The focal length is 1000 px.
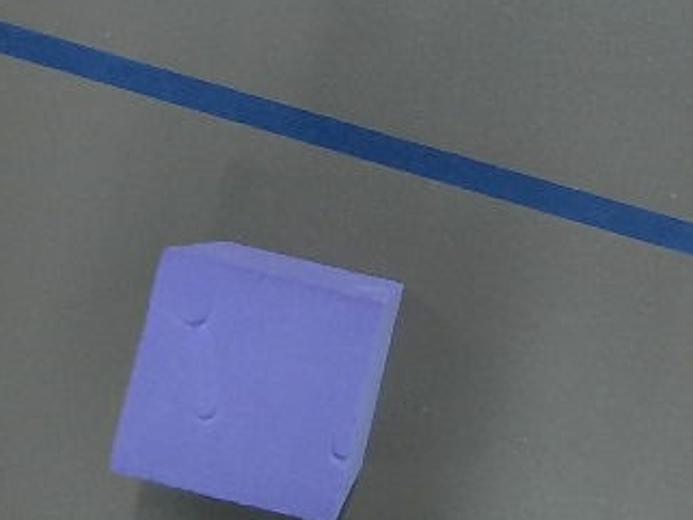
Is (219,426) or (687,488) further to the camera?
(687,488)

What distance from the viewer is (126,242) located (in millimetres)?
333

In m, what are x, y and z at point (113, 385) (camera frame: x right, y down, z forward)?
(-0.074, 0.039, 0.336)

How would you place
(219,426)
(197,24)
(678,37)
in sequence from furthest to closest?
1. (197,24)
2. (678,37)
3. (219,426)

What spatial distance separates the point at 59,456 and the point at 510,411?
145 mm

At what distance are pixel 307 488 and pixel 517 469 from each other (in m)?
0.084

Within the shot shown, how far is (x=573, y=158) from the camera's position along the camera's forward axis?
1.026 ft

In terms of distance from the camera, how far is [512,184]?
0.316 meters

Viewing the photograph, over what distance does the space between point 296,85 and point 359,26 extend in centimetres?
2.8

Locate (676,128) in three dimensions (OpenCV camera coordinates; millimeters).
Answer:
(106, -42, 308)

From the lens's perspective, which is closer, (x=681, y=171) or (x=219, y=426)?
(x=219, y=426)

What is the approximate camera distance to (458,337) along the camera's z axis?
1.052 ft

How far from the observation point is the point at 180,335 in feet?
0.884

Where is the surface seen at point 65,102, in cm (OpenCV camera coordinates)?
(-9.0, -5.1, 33.3)

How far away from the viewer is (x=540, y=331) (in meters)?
0.317

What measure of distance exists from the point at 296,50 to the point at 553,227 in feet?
0.331

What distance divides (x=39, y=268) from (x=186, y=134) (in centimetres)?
6.4

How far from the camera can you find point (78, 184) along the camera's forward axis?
0.334 meters

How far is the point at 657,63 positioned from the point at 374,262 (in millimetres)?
111

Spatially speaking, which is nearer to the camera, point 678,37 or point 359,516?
point 678,37

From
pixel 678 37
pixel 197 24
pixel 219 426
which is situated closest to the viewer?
pixel 219 426

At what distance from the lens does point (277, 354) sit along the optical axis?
0.266 meters

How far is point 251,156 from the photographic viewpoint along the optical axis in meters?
0.326
